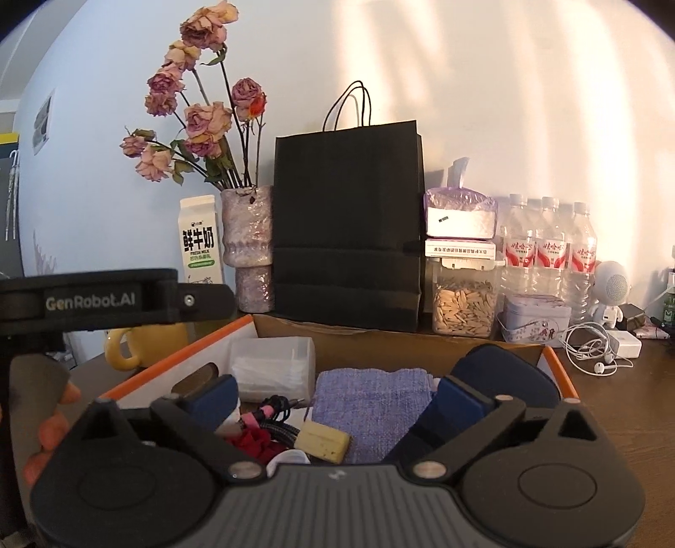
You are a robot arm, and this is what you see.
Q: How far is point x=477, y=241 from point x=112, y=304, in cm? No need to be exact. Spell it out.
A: Forty-one centimetres
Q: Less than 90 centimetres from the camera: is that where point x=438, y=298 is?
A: Yes
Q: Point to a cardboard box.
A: x=561, y=375
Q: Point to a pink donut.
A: Not in view
